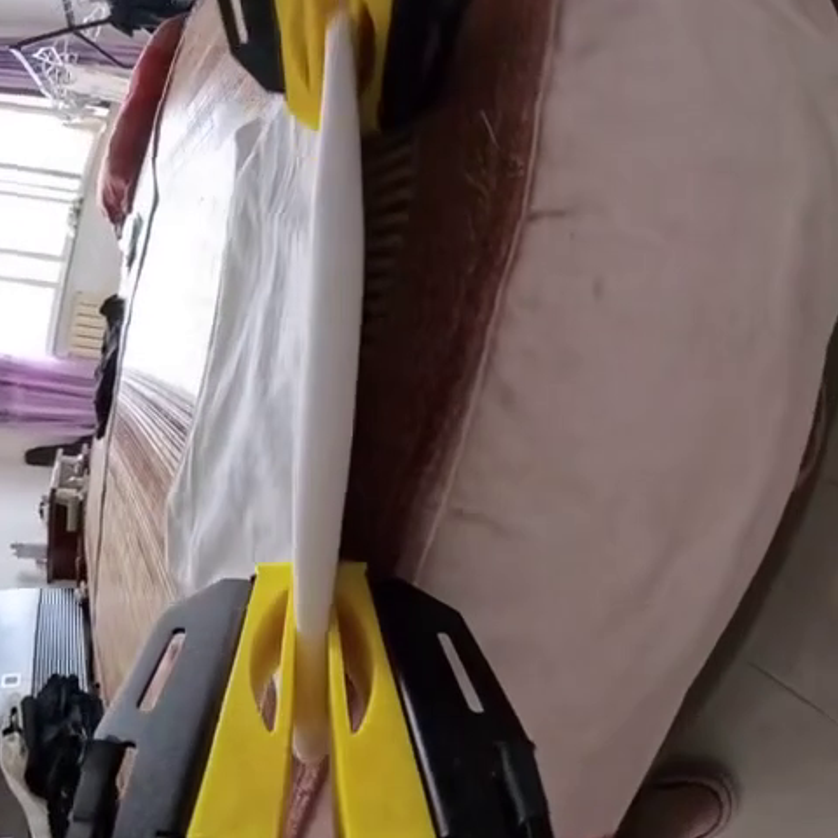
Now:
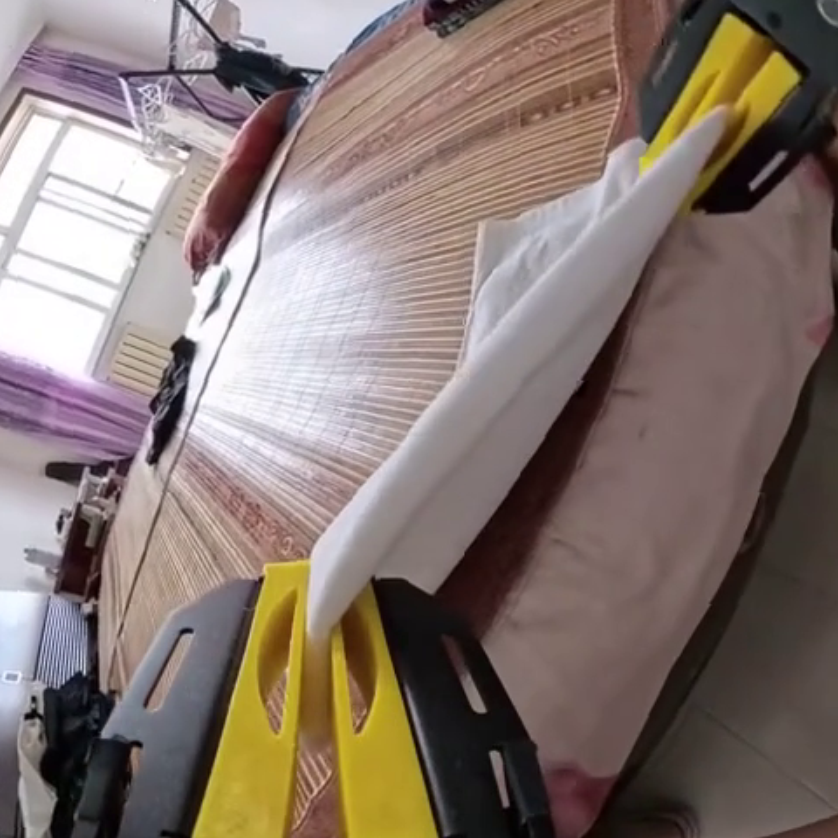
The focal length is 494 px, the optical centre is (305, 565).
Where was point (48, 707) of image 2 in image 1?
[26, 718]
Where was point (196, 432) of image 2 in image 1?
[123, 400]
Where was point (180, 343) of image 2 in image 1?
[110, 303]
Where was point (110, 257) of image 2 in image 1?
[48, 231]
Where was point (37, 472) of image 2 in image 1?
[17, 461]
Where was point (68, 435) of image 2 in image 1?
[39, 419]
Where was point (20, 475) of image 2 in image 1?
[1, 469]
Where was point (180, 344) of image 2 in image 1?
[111, 305]
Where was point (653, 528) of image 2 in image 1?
[630, 474]
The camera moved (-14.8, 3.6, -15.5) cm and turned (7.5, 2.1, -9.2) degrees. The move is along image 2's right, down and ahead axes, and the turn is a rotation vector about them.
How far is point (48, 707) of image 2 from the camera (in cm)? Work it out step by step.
Same point in image 1: (26, 718)
Lens distortion: too large to triangulate
Depth: about 126.3 cm
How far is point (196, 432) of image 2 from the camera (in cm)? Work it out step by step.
Same point in image 1: (123, 400)
Lens distortion: too large to triangulate
Depth: about 141.9 cm
